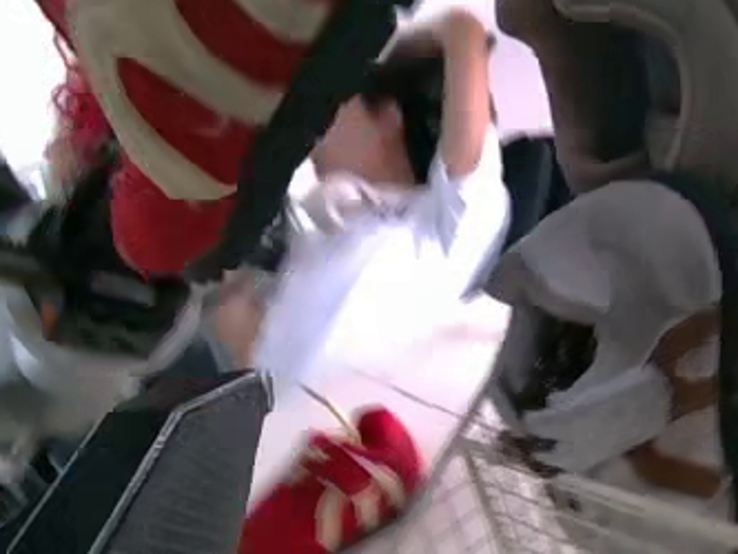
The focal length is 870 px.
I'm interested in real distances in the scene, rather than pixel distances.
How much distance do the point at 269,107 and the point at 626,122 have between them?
0.15 m

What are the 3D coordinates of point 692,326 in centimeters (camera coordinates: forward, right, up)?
(22.6, 8.7, -1.3)

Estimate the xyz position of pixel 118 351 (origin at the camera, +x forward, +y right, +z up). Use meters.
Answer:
(0.284, -0.077, -0.023)

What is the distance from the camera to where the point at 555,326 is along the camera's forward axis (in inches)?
9.57

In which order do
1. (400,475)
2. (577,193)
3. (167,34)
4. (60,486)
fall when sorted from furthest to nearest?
(400,475), (577,193), (167,34), (60,486)

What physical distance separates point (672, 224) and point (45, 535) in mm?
199

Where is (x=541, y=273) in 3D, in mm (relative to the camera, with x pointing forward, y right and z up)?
(227, 45, 1)

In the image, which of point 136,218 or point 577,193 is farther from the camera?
point 577,193

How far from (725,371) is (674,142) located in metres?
0.07

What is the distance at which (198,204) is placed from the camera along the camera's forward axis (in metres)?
0.18

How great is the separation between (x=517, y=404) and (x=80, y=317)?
0.13 meters

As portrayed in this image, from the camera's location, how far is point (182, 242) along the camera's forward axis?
19.0 cm

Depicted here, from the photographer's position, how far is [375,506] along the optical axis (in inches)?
21.51

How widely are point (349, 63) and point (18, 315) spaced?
18.2 cm

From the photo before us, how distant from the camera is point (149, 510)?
72 millimetres

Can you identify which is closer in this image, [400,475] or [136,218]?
[136,218]

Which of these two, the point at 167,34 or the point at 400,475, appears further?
the point at 400,475

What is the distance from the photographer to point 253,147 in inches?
6.48

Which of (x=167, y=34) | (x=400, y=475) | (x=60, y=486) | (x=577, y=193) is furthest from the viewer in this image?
(x=400, y=475)

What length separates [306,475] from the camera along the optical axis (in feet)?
1.81

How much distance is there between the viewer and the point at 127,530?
0.07 metres

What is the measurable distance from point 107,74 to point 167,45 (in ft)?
0.04

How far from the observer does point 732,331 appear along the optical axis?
0.25 m
